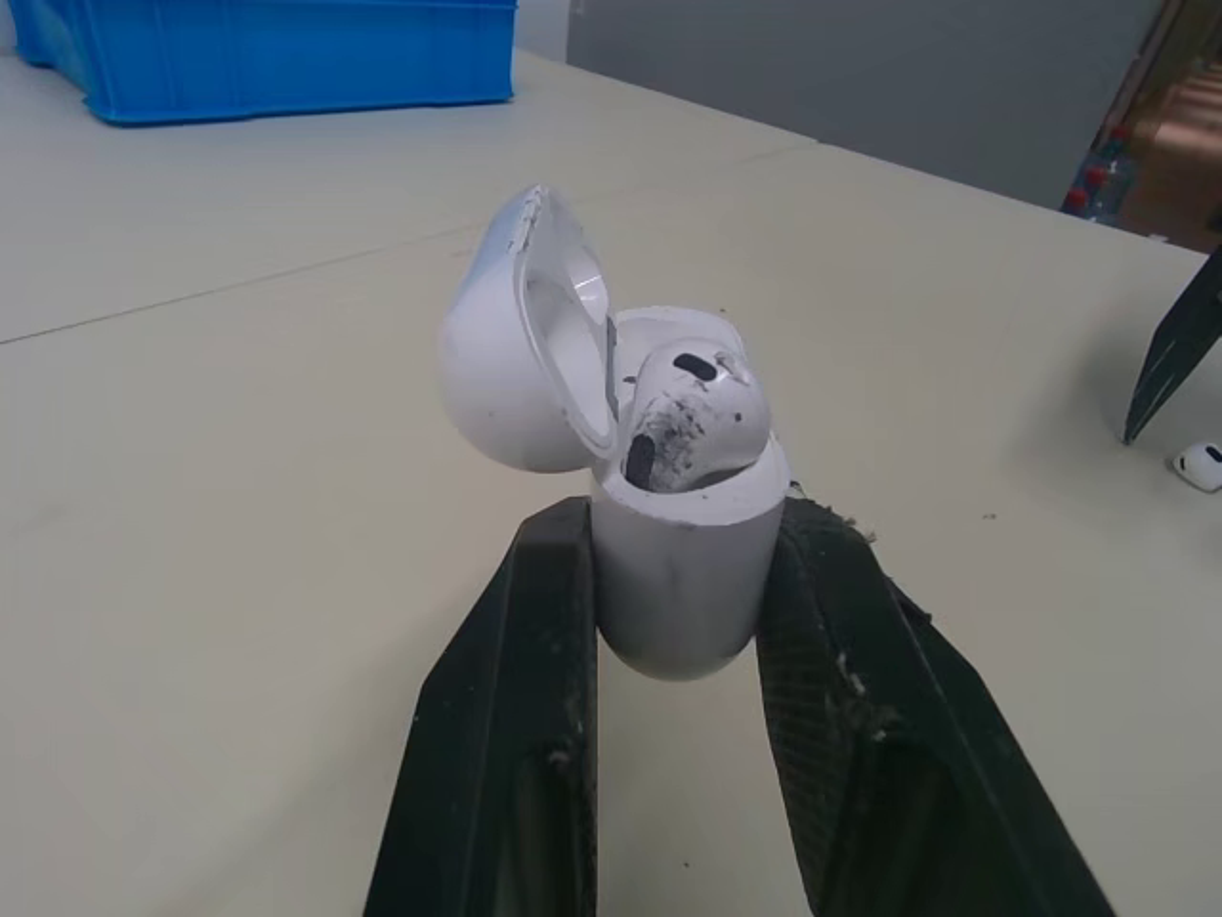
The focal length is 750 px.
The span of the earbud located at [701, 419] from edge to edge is 1.4 centimetres.
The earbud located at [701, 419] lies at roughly 7.1 centimetres from the camera.
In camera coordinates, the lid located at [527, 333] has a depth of 6.6 centimetres.
